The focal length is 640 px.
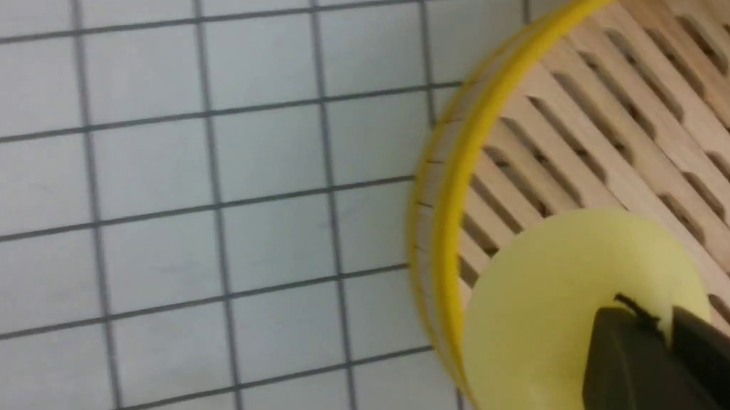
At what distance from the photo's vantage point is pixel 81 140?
0.269m

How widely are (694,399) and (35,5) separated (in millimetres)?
274

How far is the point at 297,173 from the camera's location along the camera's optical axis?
0.918 feet

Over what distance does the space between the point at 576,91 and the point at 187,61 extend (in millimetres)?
165

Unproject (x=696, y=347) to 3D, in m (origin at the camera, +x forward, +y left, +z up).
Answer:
(0.099, -0.052, -0.022)

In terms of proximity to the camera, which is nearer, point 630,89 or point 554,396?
point 554,396

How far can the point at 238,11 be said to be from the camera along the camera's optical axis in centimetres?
27.5

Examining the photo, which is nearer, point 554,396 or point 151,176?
point 554,396

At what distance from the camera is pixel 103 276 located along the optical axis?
0.272 metres

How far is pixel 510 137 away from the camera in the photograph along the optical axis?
0.825 feet

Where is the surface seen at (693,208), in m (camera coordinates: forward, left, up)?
(0.266, -0.138, -0.001)

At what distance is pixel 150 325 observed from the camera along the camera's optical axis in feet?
0.903

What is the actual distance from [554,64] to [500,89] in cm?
4.9

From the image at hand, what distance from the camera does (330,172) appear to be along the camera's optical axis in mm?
282

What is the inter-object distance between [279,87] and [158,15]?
57mm

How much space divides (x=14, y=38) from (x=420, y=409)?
0.233 metres

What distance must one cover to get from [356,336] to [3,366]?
0.474 ft

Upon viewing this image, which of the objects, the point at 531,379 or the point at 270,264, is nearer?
the point at 531,379

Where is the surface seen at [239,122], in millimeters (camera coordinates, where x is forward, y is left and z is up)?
(276, 53, 35)

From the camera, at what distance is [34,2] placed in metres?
0.266

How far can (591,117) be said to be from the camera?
0.882 feet
